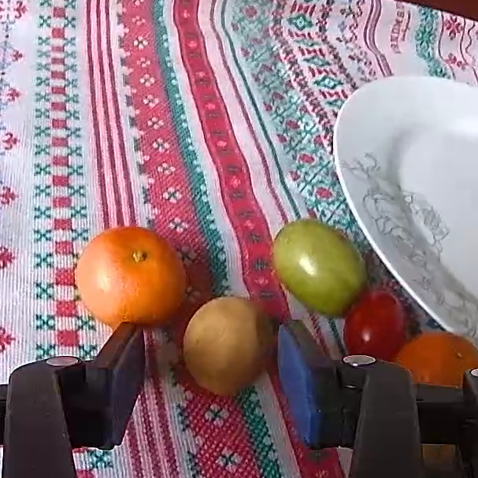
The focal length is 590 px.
Operator: If someone blew on the orange seen at (x=128, y=278) from the side facing the middle of the photo, which way would it drift in the image, right or left?
Robot: left
Operator: If the orange seen at (x=128, y=278) were nudged slightly to the left in the image, would the gap between it and the green fruit seen at (x=321, y=268) in the photo shrink?
Robot: no
Operator: To move the green fruit seen at (x=321, y=268) farther from the middle of the picture, which way would it have to go, left or right?
Robot: right
